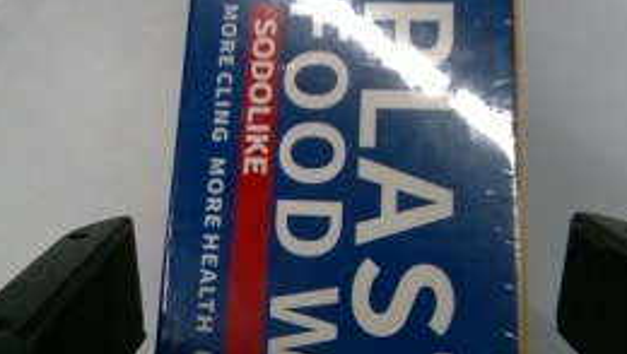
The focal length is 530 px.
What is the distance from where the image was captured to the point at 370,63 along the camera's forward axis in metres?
0.078

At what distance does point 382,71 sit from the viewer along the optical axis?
0.256ft

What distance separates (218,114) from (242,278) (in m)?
0.025

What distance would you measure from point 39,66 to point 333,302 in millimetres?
120

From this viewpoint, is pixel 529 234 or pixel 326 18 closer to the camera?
pixel 326 18

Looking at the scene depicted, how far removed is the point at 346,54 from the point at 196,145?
2.6 centimetres

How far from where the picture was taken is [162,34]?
0.480 ft

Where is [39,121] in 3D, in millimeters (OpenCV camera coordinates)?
(-75, -15, 143)

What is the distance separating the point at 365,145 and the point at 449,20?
0.023 meters

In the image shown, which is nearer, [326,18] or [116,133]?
[326,18]

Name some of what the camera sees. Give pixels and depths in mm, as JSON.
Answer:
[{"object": "box", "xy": [362, 215], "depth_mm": 73}]

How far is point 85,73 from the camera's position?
5.71 inches

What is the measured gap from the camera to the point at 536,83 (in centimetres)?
13.7

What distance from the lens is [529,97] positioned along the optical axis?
5.36 inches

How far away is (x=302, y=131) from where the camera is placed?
0.077 m

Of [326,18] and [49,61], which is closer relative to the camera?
[326,18]

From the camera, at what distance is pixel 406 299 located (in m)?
0.070

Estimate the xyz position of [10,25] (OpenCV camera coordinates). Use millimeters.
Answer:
(-86, -43, 150)
